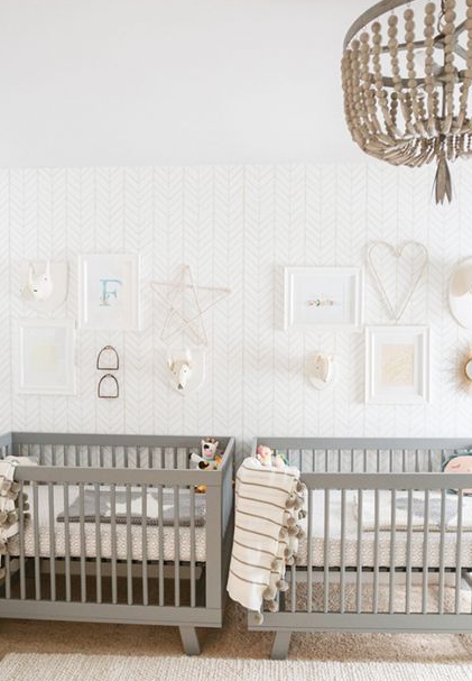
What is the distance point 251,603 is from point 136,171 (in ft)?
7.46

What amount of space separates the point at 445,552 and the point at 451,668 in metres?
0.45

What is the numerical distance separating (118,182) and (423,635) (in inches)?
109

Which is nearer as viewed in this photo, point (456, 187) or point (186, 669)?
point (186, 669)

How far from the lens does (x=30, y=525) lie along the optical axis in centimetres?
256

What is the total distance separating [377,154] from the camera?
4.03 ft

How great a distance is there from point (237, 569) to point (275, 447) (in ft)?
2.93

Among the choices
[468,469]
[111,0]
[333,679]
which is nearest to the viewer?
[111,0]

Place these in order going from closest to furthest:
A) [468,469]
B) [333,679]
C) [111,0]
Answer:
[111,0] → [333,679] → [468,469]

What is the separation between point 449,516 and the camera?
255 cm

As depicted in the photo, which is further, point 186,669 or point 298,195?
point 298,195

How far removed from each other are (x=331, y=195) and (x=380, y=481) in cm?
159

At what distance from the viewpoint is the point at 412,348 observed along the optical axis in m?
3.11

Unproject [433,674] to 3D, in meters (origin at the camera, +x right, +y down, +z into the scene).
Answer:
(0.80, 1.35, 2.35)

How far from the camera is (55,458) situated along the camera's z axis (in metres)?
3.31

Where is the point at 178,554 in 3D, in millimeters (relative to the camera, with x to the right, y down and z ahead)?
(-239, 896, 2415)

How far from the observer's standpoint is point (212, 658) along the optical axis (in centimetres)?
245

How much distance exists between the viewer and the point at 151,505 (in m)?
2.75

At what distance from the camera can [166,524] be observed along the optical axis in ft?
8.27

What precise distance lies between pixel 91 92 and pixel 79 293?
1.35 metres

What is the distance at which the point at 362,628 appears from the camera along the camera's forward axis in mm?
2417

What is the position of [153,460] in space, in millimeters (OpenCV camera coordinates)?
(-475, 683, 3255)
